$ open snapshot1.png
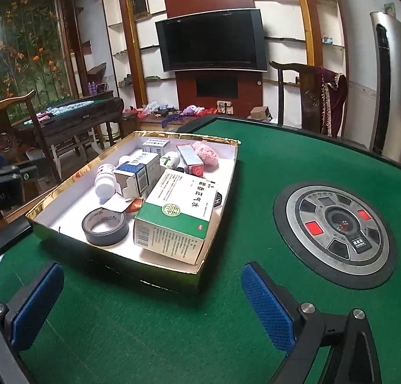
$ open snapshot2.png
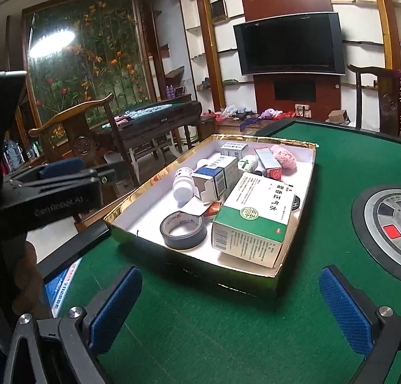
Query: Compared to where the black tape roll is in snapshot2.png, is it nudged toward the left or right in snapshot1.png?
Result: left
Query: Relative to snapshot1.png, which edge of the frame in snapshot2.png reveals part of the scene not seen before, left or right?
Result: left
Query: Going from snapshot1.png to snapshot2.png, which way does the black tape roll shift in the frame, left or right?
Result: right
